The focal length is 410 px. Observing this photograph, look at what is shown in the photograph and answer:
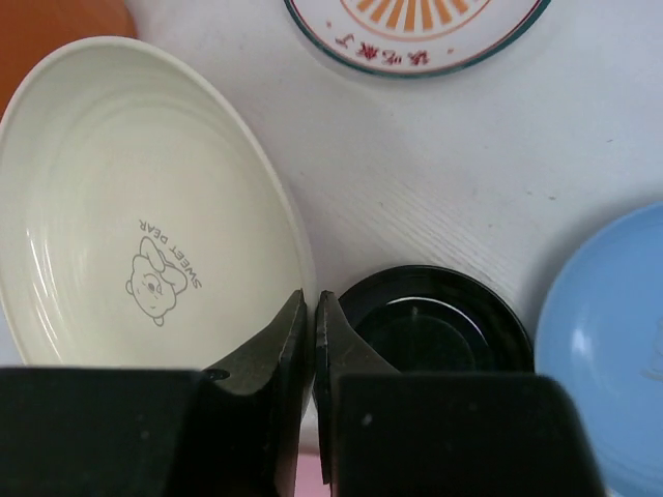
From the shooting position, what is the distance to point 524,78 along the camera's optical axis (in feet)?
0.919

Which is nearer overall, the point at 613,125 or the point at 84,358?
the point at 84,358

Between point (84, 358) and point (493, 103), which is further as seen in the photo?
point (493, 103)

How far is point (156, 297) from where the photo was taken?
0.211 m

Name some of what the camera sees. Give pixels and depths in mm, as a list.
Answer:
- cream plate [136,207]: 207 mm

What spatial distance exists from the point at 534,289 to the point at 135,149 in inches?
10.24

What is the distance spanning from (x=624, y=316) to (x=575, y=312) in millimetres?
30

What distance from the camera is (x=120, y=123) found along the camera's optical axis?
192mm

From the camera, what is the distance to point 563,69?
10.87 inches

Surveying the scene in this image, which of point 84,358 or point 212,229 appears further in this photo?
point 84,358

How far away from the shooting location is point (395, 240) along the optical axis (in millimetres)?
294

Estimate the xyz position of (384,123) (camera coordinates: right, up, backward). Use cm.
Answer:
(3.9, 9.6, -29.5)

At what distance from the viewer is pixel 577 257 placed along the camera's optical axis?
0.265m

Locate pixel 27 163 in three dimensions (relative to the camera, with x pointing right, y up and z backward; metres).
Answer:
(-0.157, 0.047, -0.207)

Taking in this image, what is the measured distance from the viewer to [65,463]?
2.9 centimetres

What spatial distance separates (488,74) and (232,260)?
0.227m

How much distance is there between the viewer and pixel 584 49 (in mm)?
274

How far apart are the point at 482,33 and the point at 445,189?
113 millimetres
